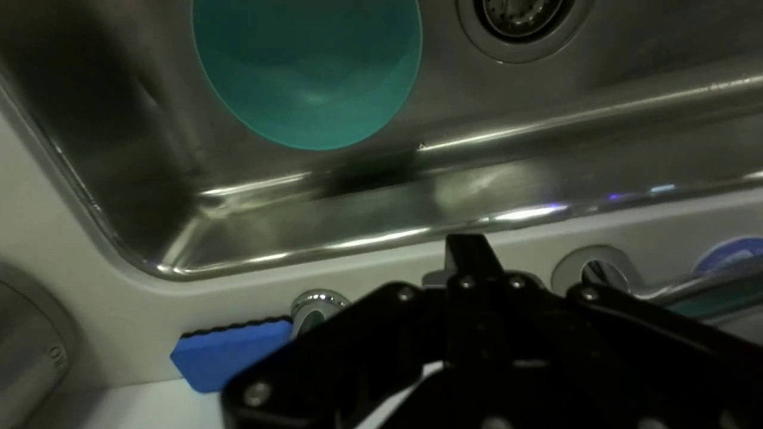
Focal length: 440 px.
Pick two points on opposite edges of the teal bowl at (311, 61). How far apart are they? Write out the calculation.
Real span ≈ 16.8 cm
Opposite edges: (206, 75), (416, 75)
Span in pixels = 416 - 206 = 210 px
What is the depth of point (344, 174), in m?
0.428
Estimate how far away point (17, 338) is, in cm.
33.7
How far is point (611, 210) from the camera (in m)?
0.316
